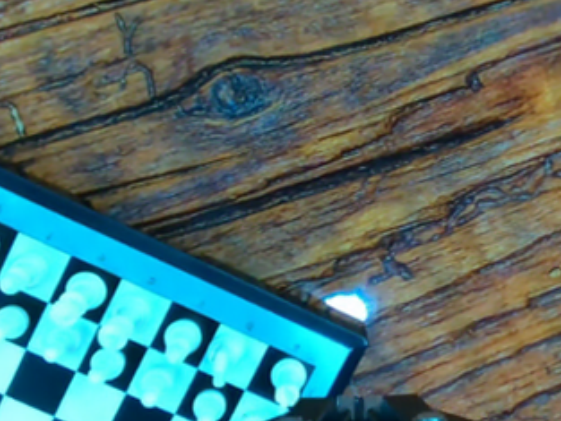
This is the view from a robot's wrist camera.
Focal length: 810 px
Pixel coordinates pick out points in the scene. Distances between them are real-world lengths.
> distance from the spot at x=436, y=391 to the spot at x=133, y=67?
About 19.8 cm.
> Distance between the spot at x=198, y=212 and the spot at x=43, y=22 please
About 10.1 cm.
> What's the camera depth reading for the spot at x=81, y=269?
About 35.0 cm.
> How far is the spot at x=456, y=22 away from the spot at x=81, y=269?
About 19.0 cm.
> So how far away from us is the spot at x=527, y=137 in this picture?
About 34.9 cm.
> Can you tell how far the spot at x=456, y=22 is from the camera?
About 34.2 cm.
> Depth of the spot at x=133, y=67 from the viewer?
About 35.0 cm.
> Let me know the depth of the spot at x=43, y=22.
About 34.9 cm.
